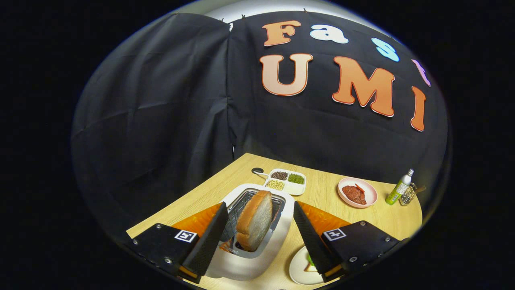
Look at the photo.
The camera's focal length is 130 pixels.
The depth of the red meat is 39 cm.
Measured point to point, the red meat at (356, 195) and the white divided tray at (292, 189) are 27 cm apart.
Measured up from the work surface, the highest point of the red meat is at 4 cm.
